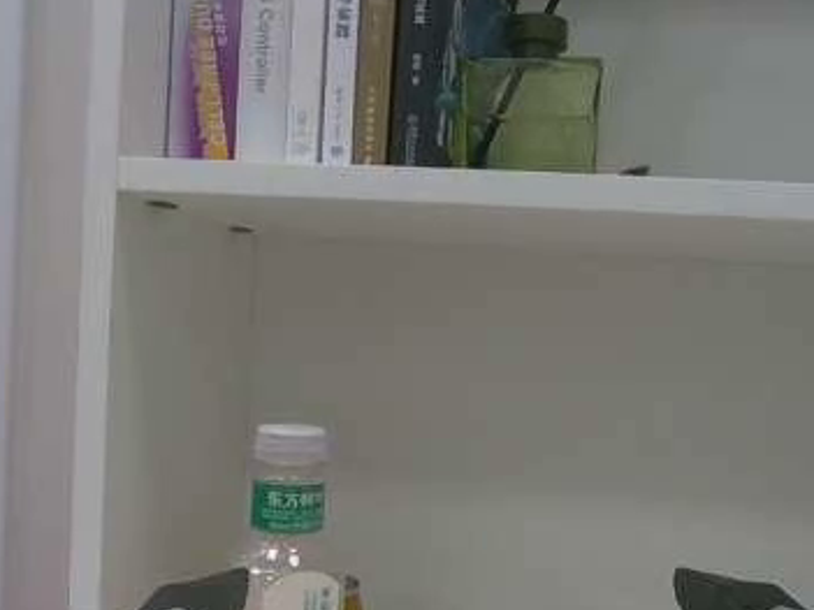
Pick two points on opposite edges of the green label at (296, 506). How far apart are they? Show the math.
Actual size ≈ 3.9 cm
Endpoints: (251, 506), (323, 506)
Size in the image = 323 - 251 = 72 px
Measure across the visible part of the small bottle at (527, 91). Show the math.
Actual size ≈ 8.4 cm
Endpoints: (462, 87), (599, 97)
Size in the image = √((599 - 462)² + (97 - 87)²) = 137 px
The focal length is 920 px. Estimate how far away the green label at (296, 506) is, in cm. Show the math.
Distance from the camera = focal length · actual size / size in the image = 920 · 3.9 / 72 = 49.8 cm
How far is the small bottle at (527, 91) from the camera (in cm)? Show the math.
Distance from the camera = focal length · actual size / size in the image = 920 · 8.4 / 137 = 56.4 cm
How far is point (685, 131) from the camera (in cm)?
67.5
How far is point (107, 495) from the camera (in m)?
0.501
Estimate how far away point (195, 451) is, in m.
0.627
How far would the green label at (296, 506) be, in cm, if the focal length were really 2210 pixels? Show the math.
Distance from the camera = focal length · actual size / size in the image = 2210 · 3.9 / 72 = 119.7 cm
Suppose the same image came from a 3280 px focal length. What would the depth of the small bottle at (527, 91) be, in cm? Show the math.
Distance from the camera = focal length · actual size / size in the image = 3280 · 8.4 / 137 = 201.1 cm
